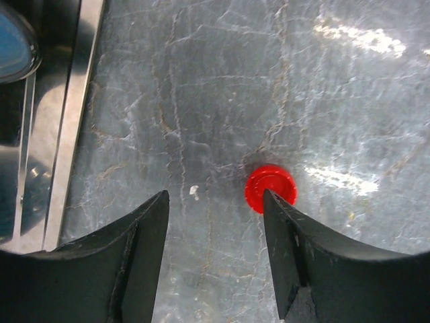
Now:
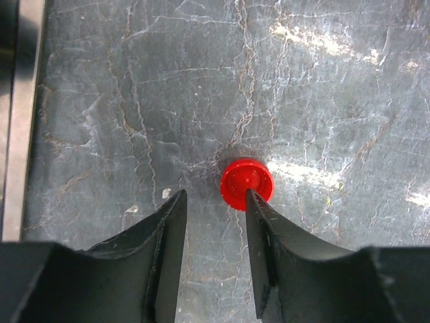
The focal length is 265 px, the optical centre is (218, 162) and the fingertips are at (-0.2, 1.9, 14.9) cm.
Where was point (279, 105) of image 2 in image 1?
[310, 117]
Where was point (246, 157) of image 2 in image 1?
[272, 164]
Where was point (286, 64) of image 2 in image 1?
[321, 77]
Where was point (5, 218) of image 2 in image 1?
[52, 196]
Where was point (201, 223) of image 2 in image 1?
[224, 221]
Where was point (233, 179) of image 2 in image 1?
[258, 184]
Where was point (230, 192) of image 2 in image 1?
[253, 195]
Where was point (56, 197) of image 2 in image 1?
[96, 182]
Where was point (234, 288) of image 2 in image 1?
[249, 286]
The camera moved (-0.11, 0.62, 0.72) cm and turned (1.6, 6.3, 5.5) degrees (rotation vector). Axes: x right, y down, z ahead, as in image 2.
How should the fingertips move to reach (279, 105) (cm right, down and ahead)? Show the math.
Match in image 1: (310, 117)
Lens distortion: small
Without the rotation = (310, 117) rotated by (-1.6, -6.3, -5.5) degrees = (274, 119)
Parallax in y = 119 - 105 = 14 px
Pixels from centre = 119 - 162 = -43 px
Depth = (focal length × move down - pixels from centre × move ahead) / parallax = (265 × 0.62 - (-43) × 0.72) / 14 = (164.3 - (-30.96)) / 14 = 195.26 / 14 = 13.9 cm
Right of the camera = (x - centre x) × depth / focal length = (279 - 218) × 13.9 / 265 = 3.2 cm
Down from the camera = (y - centre y) × depth / focal length = (105 - 162) × 13.9 / 265 = -3.0 cm
Offset = (right, down, depth) - fingertips = (3.2, -3.0, 13.9) - (-0.2, 1.9, 14.9) = (3.4, -4.9, -1.0) cm
Between the fingers? no
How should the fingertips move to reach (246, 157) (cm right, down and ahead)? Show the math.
Match in image 1: (272, 164)
Lens distortion: small
Without the rotation = (272, 164) rotated by (-1.6, -6.3, -5.5) degrees = (243, 168)
Parallax in y = 168 - 157 = 11 px
Pixels from centre = 168 - 162 = 6 px
Depth = (focal length × move down - pixels from centre × move ahead) / parallax = (265 × 0.62 - 6 × 0.72) / 11 = (164.3 - 4.32) / 11 = 159.98 / 11 = 14.5 cm
Right of the camera = (x - centre x) × depth / focal length = (246 - 218) × 14.5 / 265 = 1.5 cm
Down from the camera = (y - centre y) × depth / focal length = (157 - 162) × 14.5 / 265 = -0.3 cm
Offset = (right, down, depth) - fingertips = (1.5, -0.3, 14.5) - (-0.2, 1.9, 14.9) = (1.7, -2.2, -0.4) cm
Between the fingers? maybe
